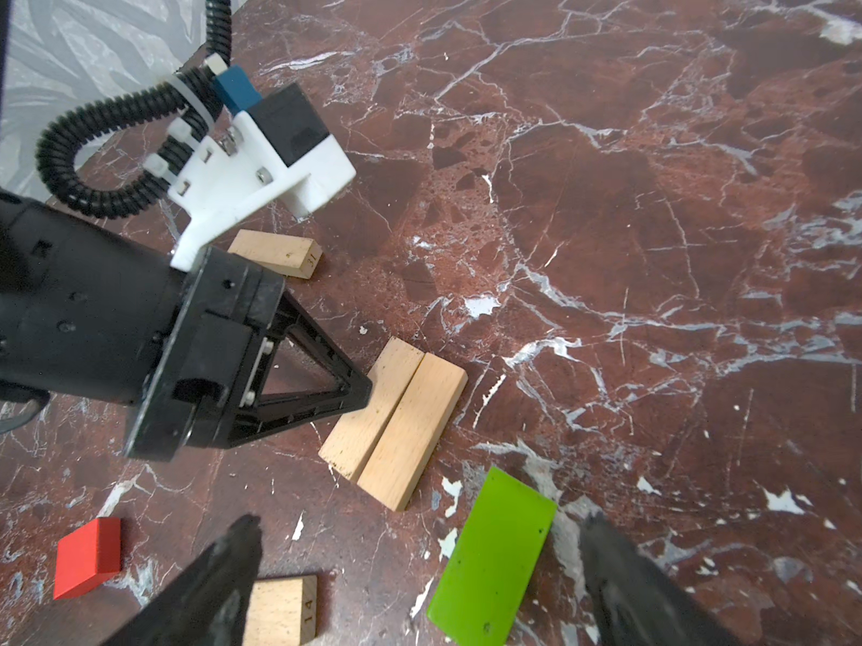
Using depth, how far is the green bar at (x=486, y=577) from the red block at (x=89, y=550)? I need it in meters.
0.230 metres.
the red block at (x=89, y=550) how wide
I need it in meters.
0.036 metres.
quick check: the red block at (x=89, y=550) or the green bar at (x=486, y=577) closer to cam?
The green bar.
